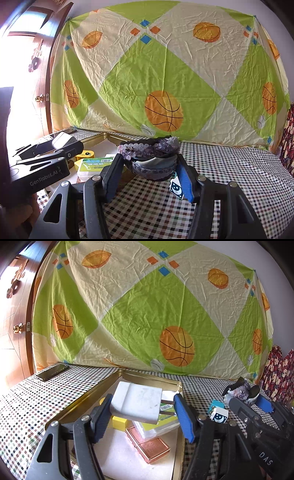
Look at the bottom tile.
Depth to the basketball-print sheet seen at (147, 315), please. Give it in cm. 38.1 cm
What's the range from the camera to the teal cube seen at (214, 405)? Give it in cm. 23.8 cm
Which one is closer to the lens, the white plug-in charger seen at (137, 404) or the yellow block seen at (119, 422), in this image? The white plug-in charger
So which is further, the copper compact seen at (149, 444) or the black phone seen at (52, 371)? The black phone
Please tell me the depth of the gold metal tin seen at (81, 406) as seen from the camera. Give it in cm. 18.4 cm
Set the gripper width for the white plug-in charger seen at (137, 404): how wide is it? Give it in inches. 1.8 in
